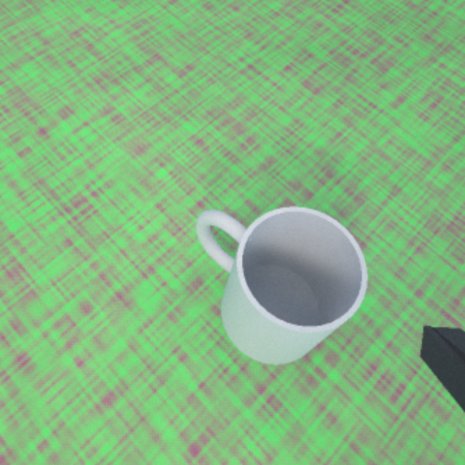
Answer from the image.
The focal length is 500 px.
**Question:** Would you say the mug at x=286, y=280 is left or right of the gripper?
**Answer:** For the mug at x=286, y=280, it's right.

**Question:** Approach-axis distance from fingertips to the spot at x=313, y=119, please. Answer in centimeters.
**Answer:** Something like 33.5 centimetres.

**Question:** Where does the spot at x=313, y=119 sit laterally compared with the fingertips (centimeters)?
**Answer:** Looks like 10.4 centimetres to the right.

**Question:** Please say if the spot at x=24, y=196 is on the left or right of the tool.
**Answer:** Left, that's it.

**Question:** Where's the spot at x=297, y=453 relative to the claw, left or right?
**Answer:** That's right.

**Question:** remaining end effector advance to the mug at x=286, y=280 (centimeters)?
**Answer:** 22.9 centimetres ahead.

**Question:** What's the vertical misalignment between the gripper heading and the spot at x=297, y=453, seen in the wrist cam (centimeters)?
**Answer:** Moving 16.9 centimetres down aligns it.

